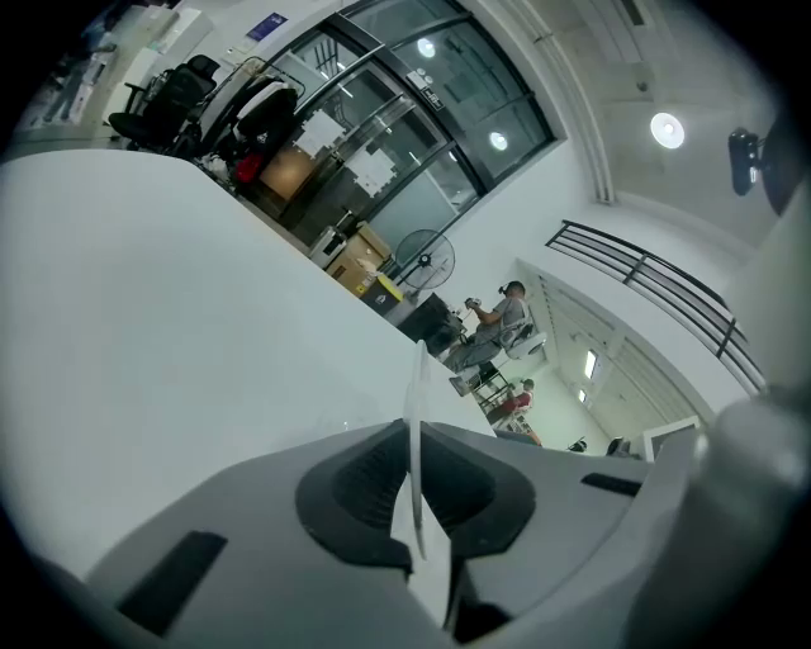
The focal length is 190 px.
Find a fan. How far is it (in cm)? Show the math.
Pixel: (435, 271)
Edge pixels: (417, 231), (435, 287)
Size in the image = sqrt((435 - 417)^2 + (287 - 231)^2) = 59 px
True size: about 91.3 cm
Depth = focal length * true size / size in the image = 190 * 91.3 / 59 = 294.0 cm
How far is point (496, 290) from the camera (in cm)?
324.9
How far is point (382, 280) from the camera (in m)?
2.155
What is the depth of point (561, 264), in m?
2.340
